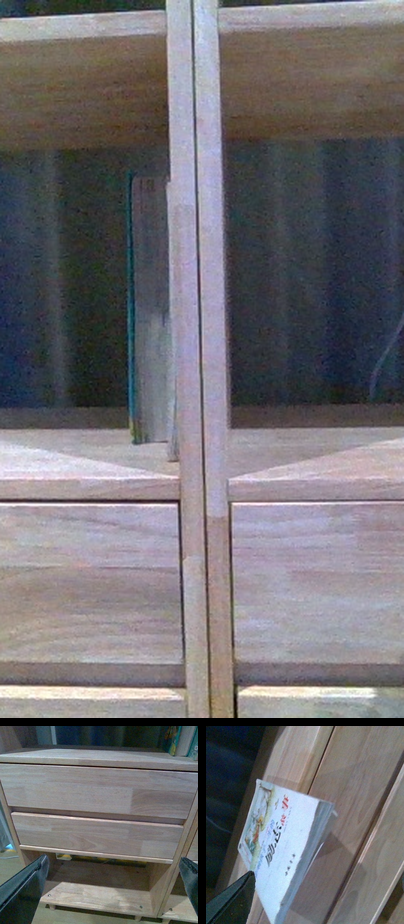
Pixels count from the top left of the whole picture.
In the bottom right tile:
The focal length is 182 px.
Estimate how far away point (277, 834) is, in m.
0.215
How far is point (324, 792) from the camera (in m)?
0.254
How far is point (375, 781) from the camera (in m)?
0.294
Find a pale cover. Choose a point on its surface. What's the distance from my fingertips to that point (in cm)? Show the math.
Where the fingertips would meet: at (327, 878), depth ≈ 10.0 cm
Pale cover: at (283, 858), depth ≈ 19.3 cm
Forward = object depth − fingertip depth = 19.3 − 10.0 = 9.3 cm
Right of the fingertips ≈ -3.9 cm
Down from the fingertips ≈ 0.0 cm
Distance = √(forward² + right² + down²) = √(9.3² + (-3.9)² + 0.0²) = 10.1 cm
